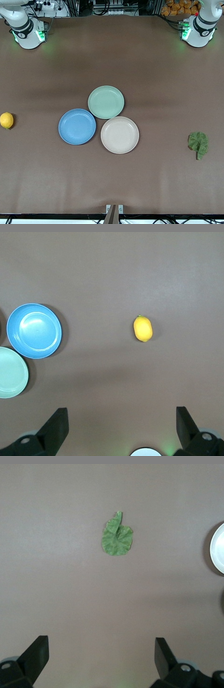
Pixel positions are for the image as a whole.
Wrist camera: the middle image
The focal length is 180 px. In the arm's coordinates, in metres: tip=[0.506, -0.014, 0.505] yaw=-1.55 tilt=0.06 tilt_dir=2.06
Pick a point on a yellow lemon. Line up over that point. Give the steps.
Yellow lemon: at (143, 329)
Going straight down, the gripper lands at: (137, 339)
Gap right in the picture ≈ 0.020 m
Gap up in the picture ≈ 0.040 m
Picture right, in the arm's axes = (cos(yaw), sin(yaw)) = (cos(-1.55), sin(-1.55)) = (0.021, -1.000)
Picture up, in the arm's axes = (-sin(yaw), cos(yaw)) = (1.000, 0.021)
Move = gap right × picture right + gap up × picture up = 0.020 × (0.021, -1.000) + 0.040 × (1.000, 0.021) = (0.040, -0.019) m
Target = tip + move = (0.506, -0.014) + (0.040, -0.019) = (0.546, -0.033) m
Distance to move = √(0.040² + (-0.019)²) = 0.044 m
Lined up already (within 0.02 m)? 0.044 ≥ 0.02, so no
